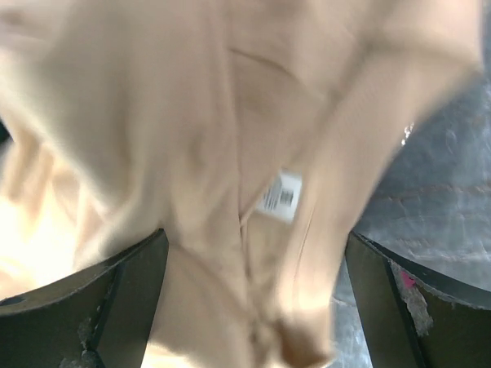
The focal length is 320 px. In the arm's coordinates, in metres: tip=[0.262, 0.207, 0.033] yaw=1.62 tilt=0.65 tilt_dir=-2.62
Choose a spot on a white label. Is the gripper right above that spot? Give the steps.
White label: pixel (280, 201)
Where the gripper would land: (267, 224)
Error right in the image ≈ 0.007 m
Error up in the image ≈ 0.013 m
Image right, in the arm's axes = (cos(yaw), sin(yaw)) = (cos(1.62), sin(1.62)) = (-0.049, 0.999)
Image up, in the arm's axes = (-sin(yaw), cos(yaw)) = (-0.999, -0.049)
Move = error right × image right + error up × image up = 0.007 × (-0.049, 0.999) + 0.013 × (-0.999, -0.049) = (-0.013, 0.006) m
New position = tip + move = (0.262, 0.207) + (-0.013, 0.006) = (0.249, 0.213) m
Distance to move = √((-0.013)² + 0.006²) = 0.014 m
Lined up (within 0.02 m)? 0.014 < 0.02, so yes
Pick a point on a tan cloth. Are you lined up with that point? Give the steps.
Tan cloth: pixel (157, 113)
Where the gripper would land: (267, 224)
Error right in the image ≈ -0.048 m
Error up in the image ≈ 0.057 m
Image right, in the arm's axes = (cos(yaw), sin(yaw)) = (cos(1.62), sin(1.62)) = (-0.049, 0.999)
Image up, in the arm's axes = (-sin(yaw), cos(yaw)) = (-0.999, -0.049)
Move = error right × image right + error up × image up = -0.048 × (-0.049, 0.999) + 0.057 × (-0.999, -0.049) = (-0.055, -0.051) m
New position = tip + move = (0.262, 0.207) + (-0.055, -0.051) = (0.207, 0.156) m
Distance to move = √((-0.055)² + (-0.051)²) = 0.075 m
Lined up (within 0.02 m)? 0.075 ≥ 0.02, so no
